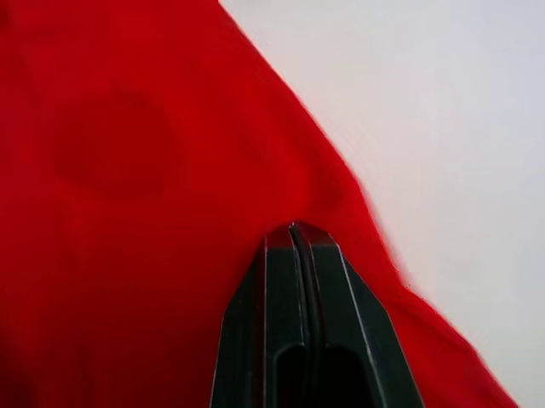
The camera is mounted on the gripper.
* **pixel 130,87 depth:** 11.1 cm
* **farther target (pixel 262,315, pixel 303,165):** Pixel 303,165
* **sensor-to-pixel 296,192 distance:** 10.3 cm
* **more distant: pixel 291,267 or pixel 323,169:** Pixel 323,169
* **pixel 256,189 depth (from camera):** 10.3 cm
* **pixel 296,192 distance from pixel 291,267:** 4.0 cm
